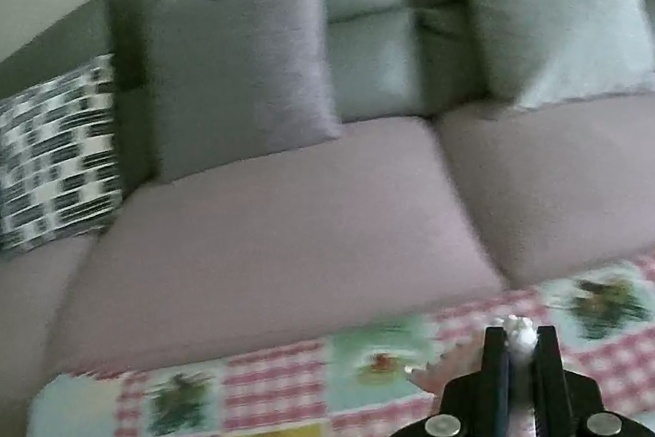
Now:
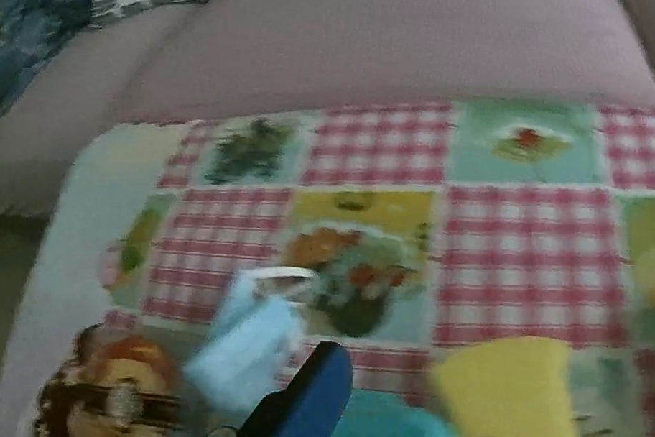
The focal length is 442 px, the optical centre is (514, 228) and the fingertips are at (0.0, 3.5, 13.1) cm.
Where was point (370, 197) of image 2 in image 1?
[277, 435]
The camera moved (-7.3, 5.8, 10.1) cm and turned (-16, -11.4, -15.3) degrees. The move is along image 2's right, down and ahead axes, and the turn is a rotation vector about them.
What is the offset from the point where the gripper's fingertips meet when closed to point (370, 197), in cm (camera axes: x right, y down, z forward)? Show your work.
Same point in image 1: (277, 435)
Lens distortion: too large to triangulate
Depth ~ 31.9 cm
Right of the camera ~ -10.8 cm
Down from the camera ~ -2.3 cm
Offset = (right, down, depth) - fingertips = (-10.8, -2.3, 31.9) - (0.0, 3.5, 13.1) = (-10.8, -5.8, 18.8) cm
Would closing now pinch that exact spot? no
